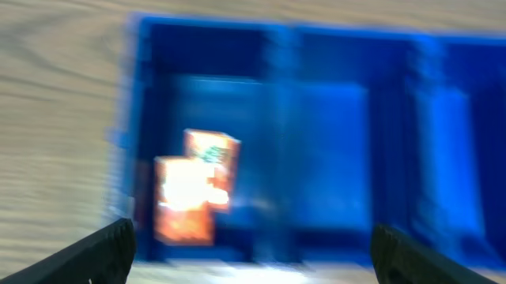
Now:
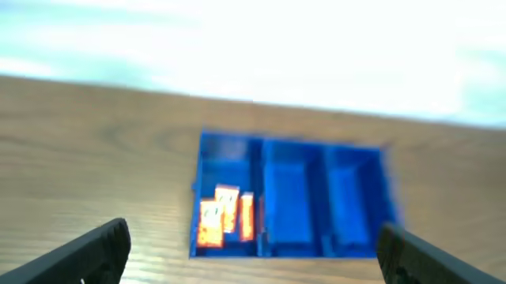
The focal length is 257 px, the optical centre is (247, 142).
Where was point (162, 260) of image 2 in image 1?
hidden
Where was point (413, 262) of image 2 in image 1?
on the gripper
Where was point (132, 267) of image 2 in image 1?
hidden
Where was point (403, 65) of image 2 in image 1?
out of view
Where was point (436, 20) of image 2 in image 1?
out of view
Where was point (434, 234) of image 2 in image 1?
out of view
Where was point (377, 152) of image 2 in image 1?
out of view
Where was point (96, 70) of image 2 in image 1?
out of view
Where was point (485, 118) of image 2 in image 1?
out of view
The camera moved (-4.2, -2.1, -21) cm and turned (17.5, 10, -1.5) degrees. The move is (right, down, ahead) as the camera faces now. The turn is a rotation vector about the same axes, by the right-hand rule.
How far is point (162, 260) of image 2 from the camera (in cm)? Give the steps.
In image 1: hidden, so can't triangulate
Depth by eye ~ 36.5 cm
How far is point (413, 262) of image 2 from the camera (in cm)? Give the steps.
In image 1: it moves with the camera, so can't triangulate
Depth by eye ~ 7.2 cm
